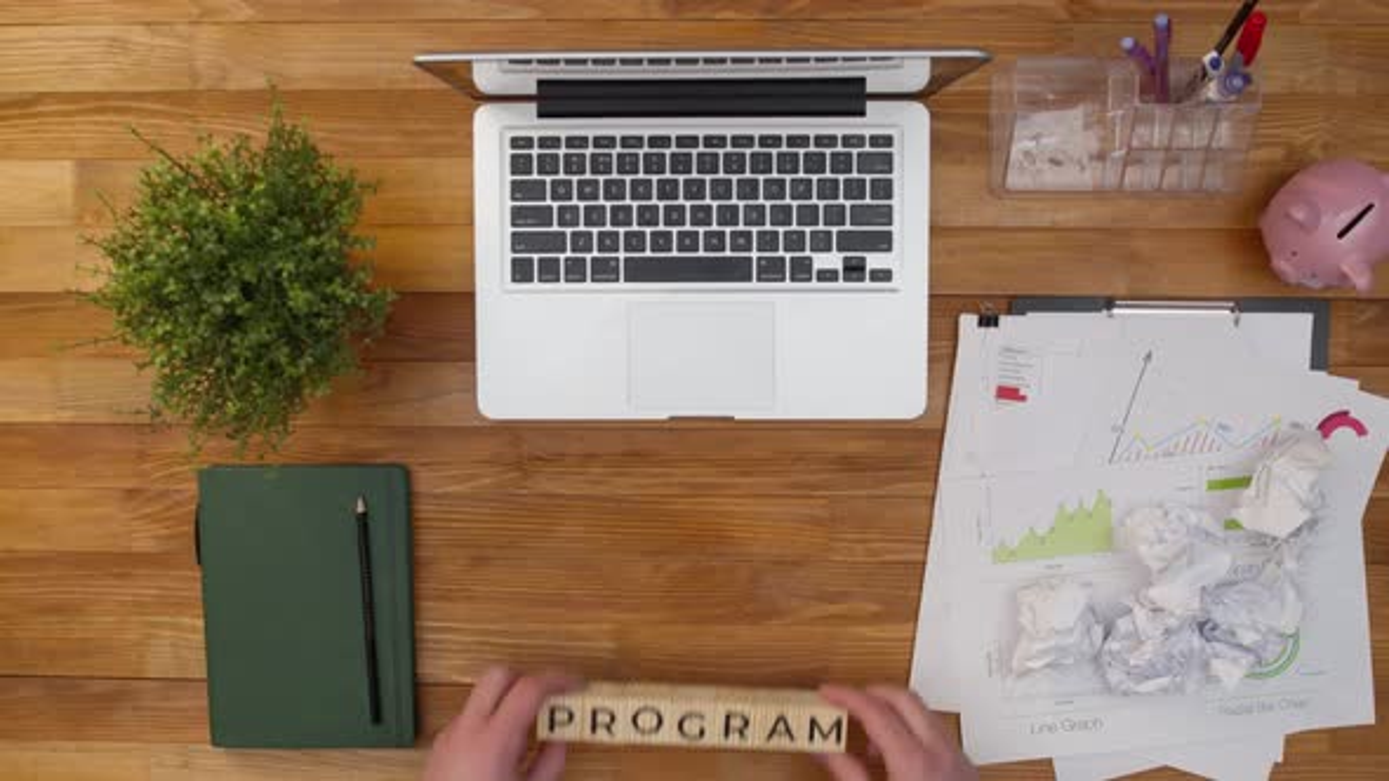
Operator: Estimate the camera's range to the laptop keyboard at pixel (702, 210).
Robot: Around 916 mm.
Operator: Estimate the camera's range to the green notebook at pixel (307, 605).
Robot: Around 975 mm.
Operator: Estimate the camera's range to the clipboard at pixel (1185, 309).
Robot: Around 957 mm.
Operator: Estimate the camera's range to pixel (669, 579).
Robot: Around 988 mm.
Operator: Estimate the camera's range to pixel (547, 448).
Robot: Around 983 mm.
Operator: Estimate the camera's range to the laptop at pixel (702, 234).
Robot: Around 917 mm.
